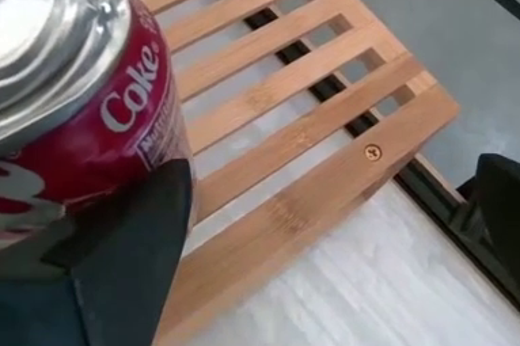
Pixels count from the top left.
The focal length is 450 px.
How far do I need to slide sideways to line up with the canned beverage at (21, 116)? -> 5.8 cm left
